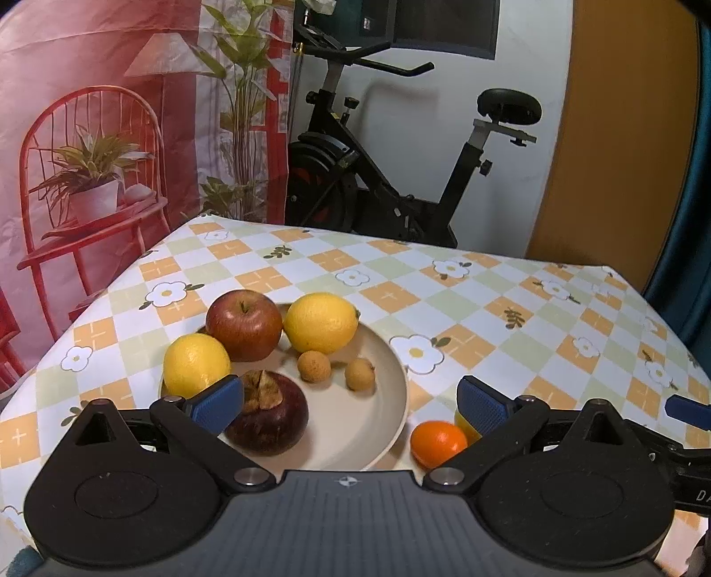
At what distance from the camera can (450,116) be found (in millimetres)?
1118

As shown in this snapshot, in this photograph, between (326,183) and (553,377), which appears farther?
(326,183)

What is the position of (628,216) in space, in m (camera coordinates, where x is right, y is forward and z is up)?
(0.587, 0.498, 0.176)

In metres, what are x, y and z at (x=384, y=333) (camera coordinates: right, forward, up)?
(0.036, 0.341, -0.034)

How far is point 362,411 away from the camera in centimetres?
25.1

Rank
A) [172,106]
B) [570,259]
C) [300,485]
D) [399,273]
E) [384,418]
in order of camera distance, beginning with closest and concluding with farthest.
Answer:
[300,485]
[384,418]
[399,273]
[570,259]
[172,106]

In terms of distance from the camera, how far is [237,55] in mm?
750

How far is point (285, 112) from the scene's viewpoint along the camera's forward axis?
102.4 cm

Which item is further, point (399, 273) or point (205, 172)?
point (205, 172)

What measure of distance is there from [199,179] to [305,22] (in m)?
1.086

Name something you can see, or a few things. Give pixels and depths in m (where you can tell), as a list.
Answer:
- yellow fruit (465,424)
- dark mangosteen (271,419): 0.184 m
- red apple (244,324): 0.253 m
- small orange (437,443): 0.202 m
- exercise bike (377,186)
- cream plate (390,381): 0.264 m

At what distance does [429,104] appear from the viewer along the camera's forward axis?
113.6 cm

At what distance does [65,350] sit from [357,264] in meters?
0.391

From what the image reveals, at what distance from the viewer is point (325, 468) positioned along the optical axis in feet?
0.667

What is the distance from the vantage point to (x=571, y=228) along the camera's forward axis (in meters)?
0.589

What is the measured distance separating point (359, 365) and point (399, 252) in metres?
0.285

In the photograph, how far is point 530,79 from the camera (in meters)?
0.887

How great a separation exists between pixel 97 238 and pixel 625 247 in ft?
4.027
